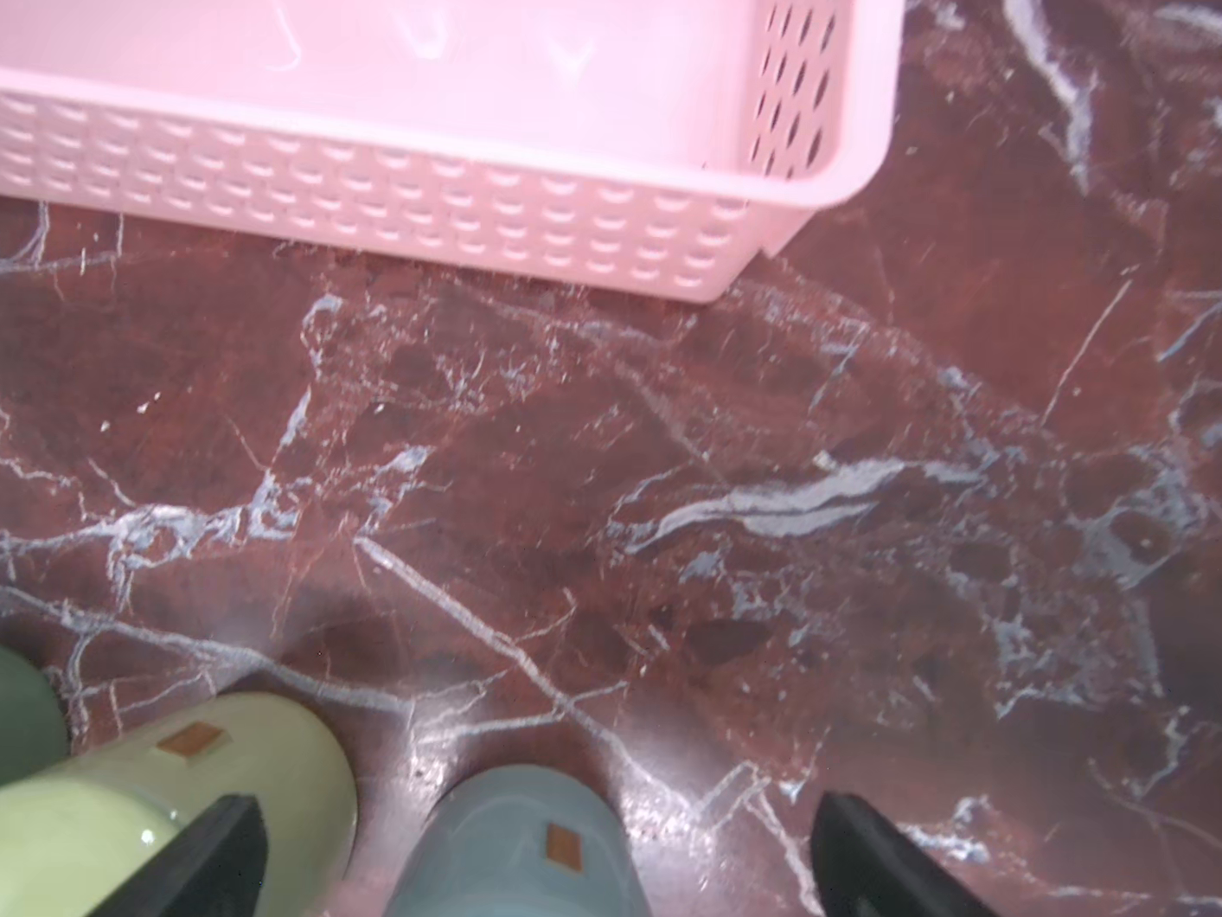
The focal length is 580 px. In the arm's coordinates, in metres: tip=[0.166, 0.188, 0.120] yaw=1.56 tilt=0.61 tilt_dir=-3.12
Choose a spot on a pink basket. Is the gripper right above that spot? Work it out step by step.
Pink basket: pixel (610, 134)
Where the gripper would land: (544, 695)
Gap right in the image ≈ 0.023 m
Gap up in the image ≈ 0.193 m
Image right, in the arm's axes = (cos(yaw), sin(yaw)) = (cos(1.56), sin(1.56)) = (0.011, 1.000)
Image up, in the arm's axes = (-sin(yaw), cos(yaw)) = (-1.000, 0.011)
Move = gap right × image right + gap up × image up = 0.023 × (0.011, 1.000) + 0.193 × (-1.000, 0.011) = (-0.193, 0.025) m
Target = tip + move = (0.166, 0.188) + (-0.193, 0.025) = (-0.027, 0.213) m
Length of the move = √((-0.193)² + 0.025²) = 0.195 m
Lined up (within 0.02 m)? 0.195 ≥ 0.02, so no
